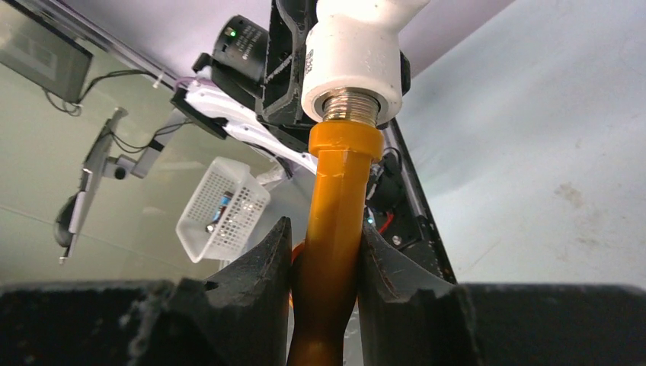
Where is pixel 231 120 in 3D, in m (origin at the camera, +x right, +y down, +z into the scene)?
(-0.140, -0.094, 0.487)

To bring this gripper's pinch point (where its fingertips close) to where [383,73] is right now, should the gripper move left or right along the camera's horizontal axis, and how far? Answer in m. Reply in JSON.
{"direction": "right", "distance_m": 0.020}

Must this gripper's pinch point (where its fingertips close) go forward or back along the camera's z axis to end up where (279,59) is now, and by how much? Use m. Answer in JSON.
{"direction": "forward", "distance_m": 0.047}

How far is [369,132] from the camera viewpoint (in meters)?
0.111

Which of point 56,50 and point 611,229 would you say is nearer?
point 611,229

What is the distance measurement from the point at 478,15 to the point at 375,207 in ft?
1.462

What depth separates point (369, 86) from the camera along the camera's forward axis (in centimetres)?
10.9

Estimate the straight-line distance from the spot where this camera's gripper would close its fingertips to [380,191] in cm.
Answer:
38.1

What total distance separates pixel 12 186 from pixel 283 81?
147.0 centimetres

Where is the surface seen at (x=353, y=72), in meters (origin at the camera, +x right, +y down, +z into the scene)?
(0.009, -0.036, 0.106)

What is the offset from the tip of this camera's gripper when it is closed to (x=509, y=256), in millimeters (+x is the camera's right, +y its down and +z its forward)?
(226, 72, 250)

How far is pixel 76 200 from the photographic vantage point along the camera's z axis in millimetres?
545

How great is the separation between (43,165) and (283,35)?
1.321 meters

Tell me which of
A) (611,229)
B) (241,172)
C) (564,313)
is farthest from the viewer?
(241,172)

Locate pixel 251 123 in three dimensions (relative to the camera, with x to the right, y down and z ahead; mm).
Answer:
(-101, -81, 441)

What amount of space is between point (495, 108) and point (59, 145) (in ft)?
4.189

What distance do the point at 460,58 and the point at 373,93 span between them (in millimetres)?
608

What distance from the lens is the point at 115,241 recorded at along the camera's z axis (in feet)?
4.702

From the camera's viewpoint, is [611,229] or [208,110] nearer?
[611,229]

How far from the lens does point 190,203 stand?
104.8cm

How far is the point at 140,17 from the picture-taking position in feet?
2.031

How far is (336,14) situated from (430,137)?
51.0 cm

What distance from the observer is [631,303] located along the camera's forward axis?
3.2cm

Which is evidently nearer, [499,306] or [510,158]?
[499,306]

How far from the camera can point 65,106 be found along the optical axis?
0.762 m

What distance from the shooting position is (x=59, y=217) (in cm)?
56.5

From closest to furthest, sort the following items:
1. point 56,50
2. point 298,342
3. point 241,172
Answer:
point 298,342 → point 56,50 → point 241,172
